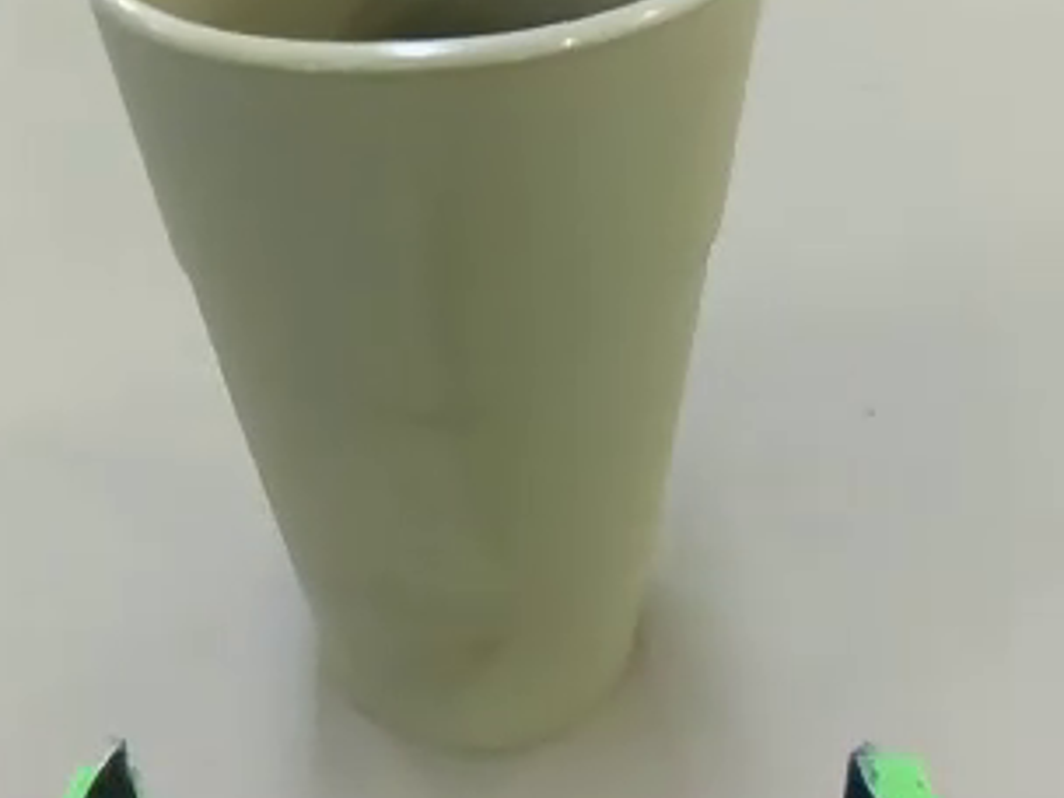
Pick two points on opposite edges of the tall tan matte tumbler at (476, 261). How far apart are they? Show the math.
Real span ≈ 7.3 cm
Endpoints: (159, 203), (696, 301)
Apparent span = sqrt((696 - 159)^2 + (301 - 203)^2) = 546 px
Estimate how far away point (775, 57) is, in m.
0.413
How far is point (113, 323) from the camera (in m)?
0.327
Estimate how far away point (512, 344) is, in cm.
15.8
